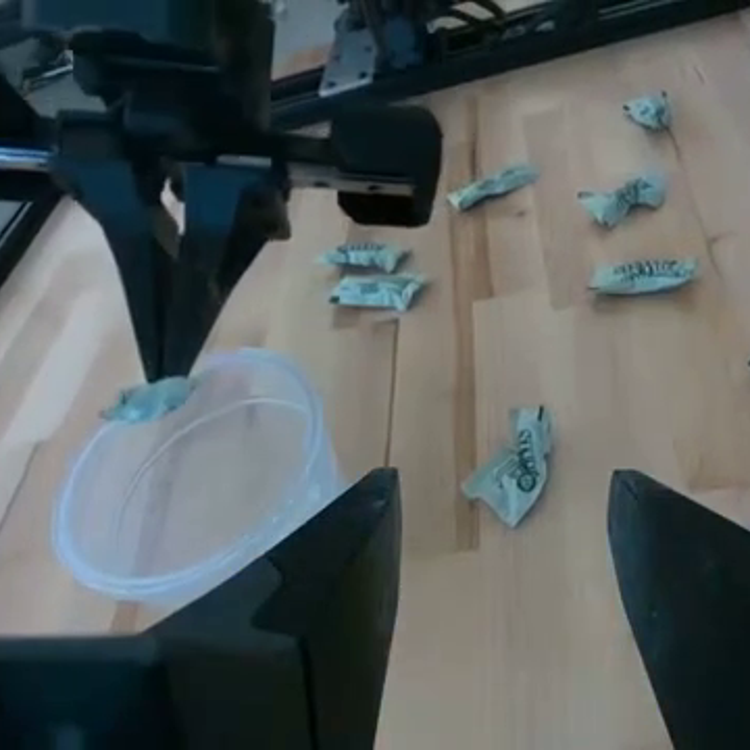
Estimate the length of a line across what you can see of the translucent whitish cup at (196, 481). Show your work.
True size ≈ 10.0 cm
Opposite edges: (66, 565), (320, 402)
Size in the image = sqrt((320 - 66)^2 + (565 - 402)^2) = 302 px
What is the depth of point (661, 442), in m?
0.292
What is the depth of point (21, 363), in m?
0.472
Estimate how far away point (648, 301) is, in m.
0.349
